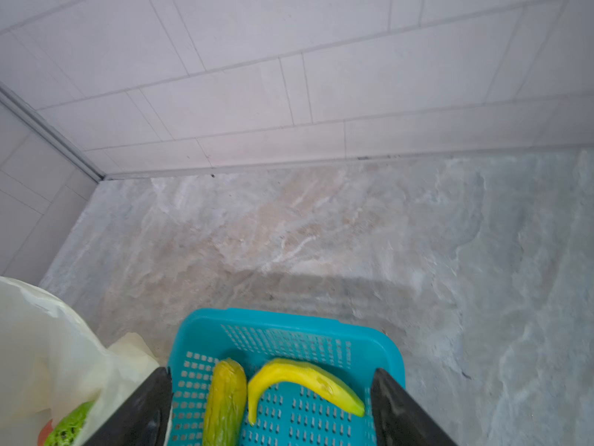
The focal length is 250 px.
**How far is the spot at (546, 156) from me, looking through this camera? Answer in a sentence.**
Its depth is about 45.1cm.

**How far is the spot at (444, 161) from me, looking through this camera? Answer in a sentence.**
Its depth is about 48.5cm.

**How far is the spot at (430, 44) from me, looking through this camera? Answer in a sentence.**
Its depth is about 36.2cm.

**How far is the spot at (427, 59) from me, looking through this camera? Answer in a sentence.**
Its depth is about 37.7cm.

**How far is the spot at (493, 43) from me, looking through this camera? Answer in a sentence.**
Its depth is about 35.8cm.

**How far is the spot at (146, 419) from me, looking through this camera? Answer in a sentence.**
Its depth is about 6.1cm.

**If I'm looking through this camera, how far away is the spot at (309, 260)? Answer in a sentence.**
The spot at (309, 260) sits about 43.3cm away.

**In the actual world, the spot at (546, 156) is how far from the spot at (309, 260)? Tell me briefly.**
About 41.6cm.

